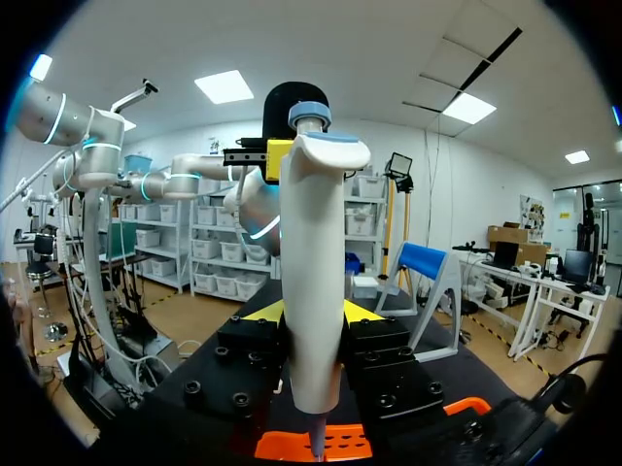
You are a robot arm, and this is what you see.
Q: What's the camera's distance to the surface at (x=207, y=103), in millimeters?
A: 2165 mm
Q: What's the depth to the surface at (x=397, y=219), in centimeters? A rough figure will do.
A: 262 cm
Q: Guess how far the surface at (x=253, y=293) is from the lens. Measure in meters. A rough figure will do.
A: 2.20 m
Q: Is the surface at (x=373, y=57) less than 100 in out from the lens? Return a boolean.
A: True
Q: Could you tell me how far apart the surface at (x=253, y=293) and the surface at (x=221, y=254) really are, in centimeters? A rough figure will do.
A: 78 cm
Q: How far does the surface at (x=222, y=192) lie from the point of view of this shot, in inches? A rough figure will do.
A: 89 in
